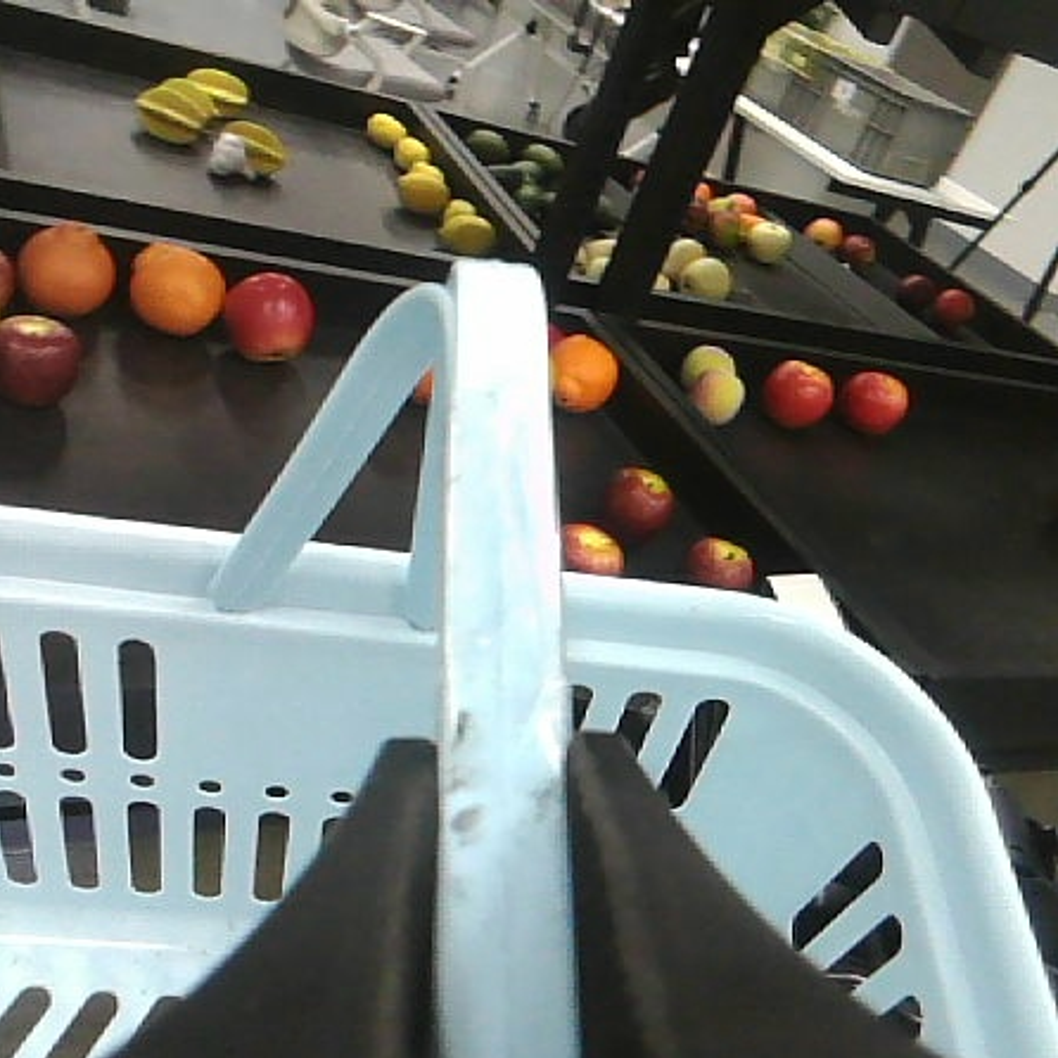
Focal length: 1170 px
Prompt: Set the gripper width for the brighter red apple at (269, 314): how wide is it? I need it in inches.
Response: 3.7 inches

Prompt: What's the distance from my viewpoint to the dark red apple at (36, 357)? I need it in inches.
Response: 40.0 inches

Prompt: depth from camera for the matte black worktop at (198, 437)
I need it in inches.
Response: 43.1 inches

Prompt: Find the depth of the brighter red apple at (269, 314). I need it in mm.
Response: 1221 millimeters

